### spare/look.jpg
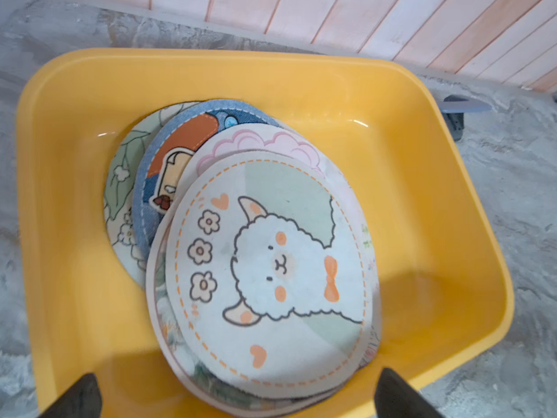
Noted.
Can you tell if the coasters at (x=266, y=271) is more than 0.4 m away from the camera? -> no
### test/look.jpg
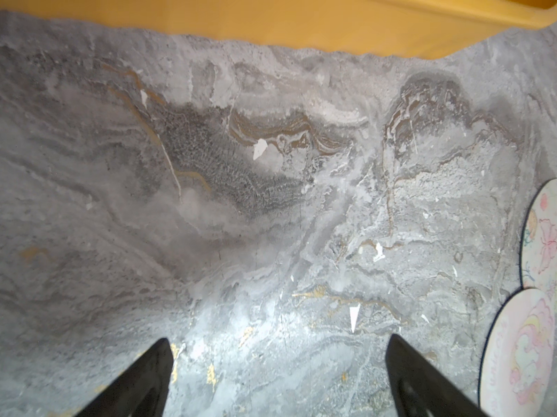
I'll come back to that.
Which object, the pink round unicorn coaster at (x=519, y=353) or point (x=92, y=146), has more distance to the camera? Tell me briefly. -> Farther: the pink round unicorn coaster at (x=519, y=353)
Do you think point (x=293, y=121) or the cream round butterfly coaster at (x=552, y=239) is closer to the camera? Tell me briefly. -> Point (x=293, y=121).
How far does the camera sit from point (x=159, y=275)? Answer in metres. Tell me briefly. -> Roughly 0.119 m from the viewpoint.
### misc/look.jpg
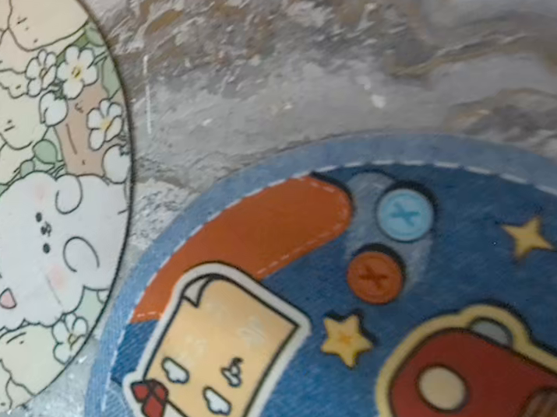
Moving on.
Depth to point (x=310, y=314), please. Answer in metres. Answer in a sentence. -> It's 0.159 m away.
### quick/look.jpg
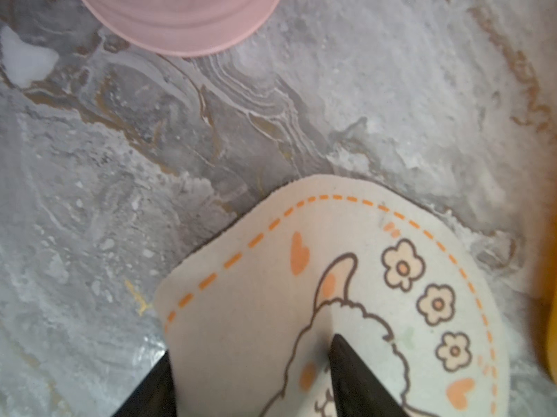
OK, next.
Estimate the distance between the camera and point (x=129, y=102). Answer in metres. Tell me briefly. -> 0.086 m from the camera.
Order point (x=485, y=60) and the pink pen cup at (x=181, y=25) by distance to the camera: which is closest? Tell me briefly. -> The pink pen cup at (x=181, y=25), it seems.
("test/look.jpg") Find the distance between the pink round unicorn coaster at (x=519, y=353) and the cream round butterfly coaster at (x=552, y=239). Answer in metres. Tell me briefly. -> About 0.143 m apart.
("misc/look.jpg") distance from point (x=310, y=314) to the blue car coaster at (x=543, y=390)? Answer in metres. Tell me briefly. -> Roughly 0.053 m.
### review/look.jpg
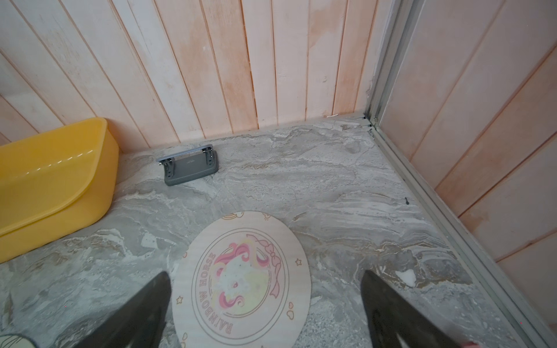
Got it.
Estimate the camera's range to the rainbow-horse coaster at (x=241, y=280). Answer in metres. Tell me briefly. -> Estimated at 0.259 m.
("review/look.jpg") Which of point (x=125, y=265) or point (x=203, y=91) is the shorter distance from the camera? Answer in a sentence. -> It's point (x=125, y=265).
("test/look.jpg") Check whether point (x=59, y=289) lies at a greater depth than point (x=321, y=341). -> no
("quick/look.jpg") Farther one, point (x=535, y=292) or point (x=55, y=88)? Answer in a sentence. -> The farther one is point (x=535, y=292).
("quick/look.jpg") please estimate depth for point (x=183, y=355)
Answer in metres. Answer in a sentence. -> It's roughly 0.078 m from the lens.
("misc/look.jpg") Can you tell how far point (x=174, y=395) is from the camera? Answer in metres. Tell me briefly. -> Approximately 0.167 m.
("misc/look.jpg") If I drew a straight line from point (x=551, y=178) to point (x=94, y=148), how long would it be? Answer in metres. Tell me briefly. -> 0.132 m
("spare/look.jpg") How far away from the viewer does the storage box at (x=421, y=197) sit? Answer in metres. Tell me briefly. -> Around 0.325 m.
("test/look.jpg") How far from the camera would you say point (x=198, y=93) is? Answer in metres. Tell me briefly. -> Looks like 0.123 m.
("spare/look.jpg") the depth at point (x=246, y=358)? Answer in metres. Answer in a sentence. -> The camera is 0.207 m from point (x=246, y=358).
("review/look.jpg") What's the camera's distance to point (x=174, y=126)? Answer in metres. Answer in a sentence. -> I'd estimate 0.455 m.
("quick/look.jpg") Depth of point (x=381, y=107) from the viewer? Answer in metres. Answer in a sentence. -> It's 0.103 m away.
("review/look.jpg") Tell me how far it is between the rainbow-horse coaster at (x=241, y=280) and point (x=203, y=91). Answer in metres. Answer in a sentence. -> It's about 0.339 m.
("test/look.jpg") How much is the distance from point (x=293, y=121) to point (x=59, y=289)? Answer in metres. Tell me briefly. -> 0.141 m or so.
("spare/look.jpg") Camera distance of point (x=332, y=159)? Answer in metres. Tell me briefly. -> Looks like 0.331 m.
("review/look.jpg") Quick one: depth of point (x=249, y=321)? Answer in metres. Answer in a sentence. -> I'd estimate 0.228 m.
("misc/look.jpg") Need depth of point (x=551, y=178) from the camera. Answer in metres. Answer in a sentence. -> I'd estimate 0.148 m.
